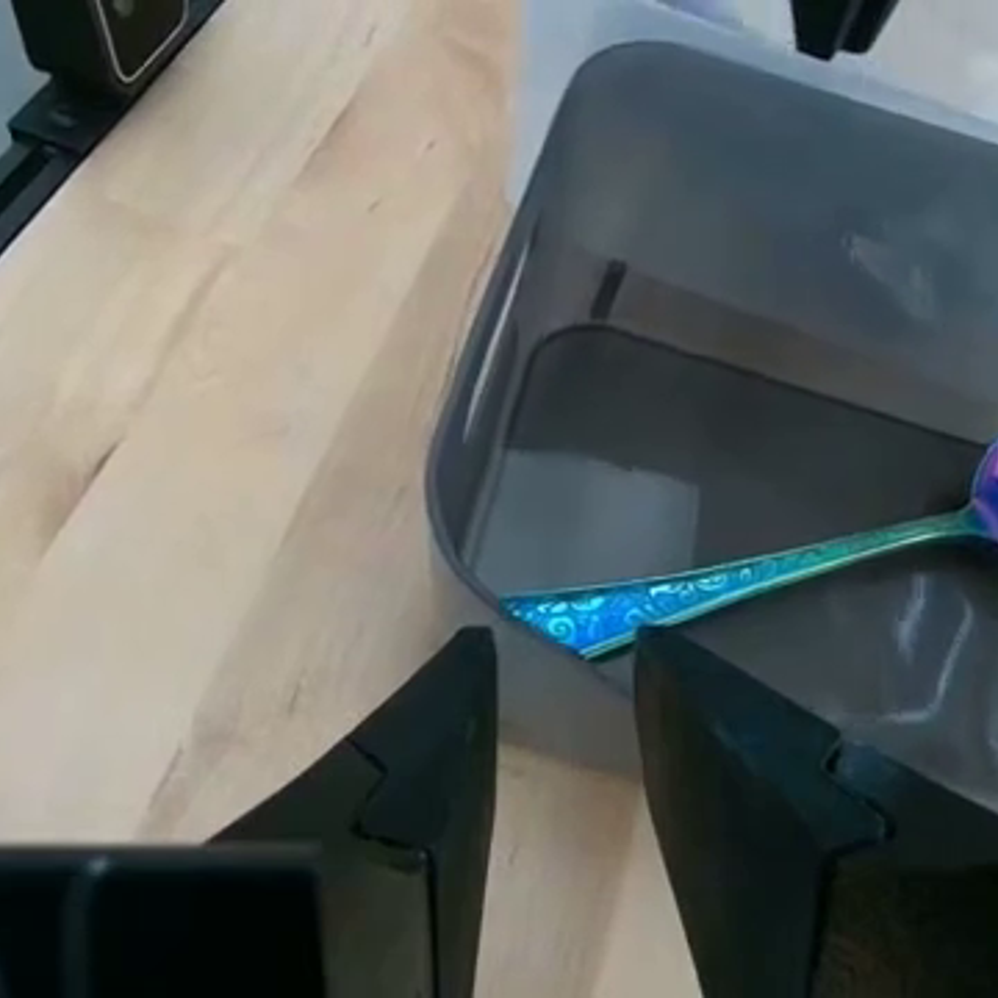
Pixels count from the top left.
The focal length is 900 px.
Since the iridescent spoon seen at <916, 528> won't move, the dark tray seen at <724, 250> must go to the right in the image to meet it.
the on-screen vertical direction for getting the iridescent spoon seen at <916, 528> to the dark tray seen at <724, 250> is up
